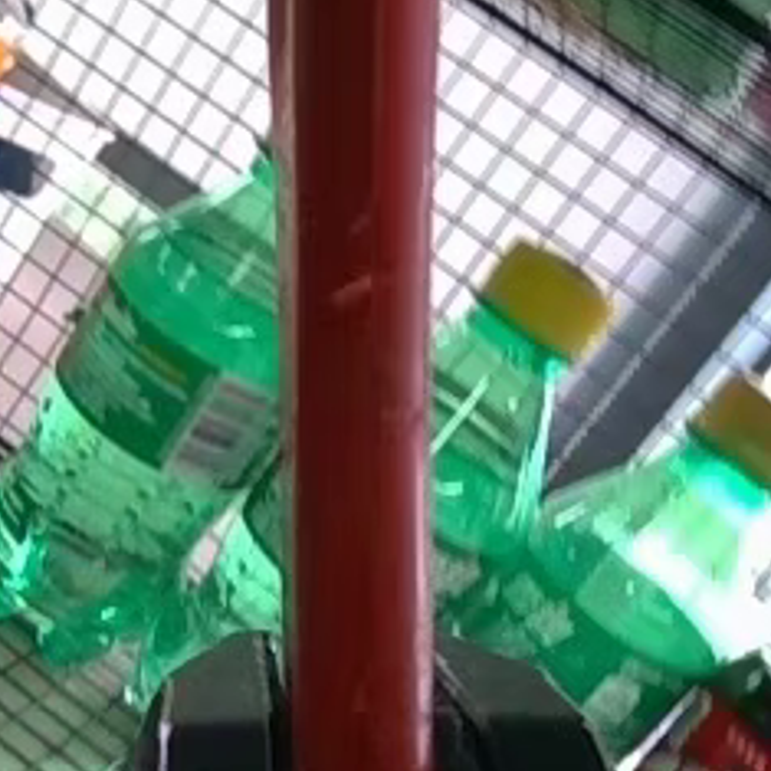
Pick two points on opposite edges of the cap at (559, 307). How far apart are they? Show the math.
True size: about 2.9 cm
Opposite edges: (497, 263), (599, 335)
Size in the image = sqrt((599 - 497)^2 + (335 - 263)^2) = 125 px
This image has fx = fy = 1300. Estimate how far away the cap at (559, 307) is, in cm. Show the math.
Distance from the camera = focal length * true size / size in the image = 1300 * 2.9 / 125 = 30.2 cm
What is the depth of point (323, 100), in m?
0.065
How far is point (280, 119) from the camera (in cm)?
7.2
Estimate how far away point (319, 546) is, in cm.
7.0
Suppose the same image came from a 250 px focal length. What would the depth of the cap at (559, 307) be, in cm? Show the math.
Distance from the camera = focal length * true size / size in the image = 250 * 2.9 / 125 = 5.8 cm
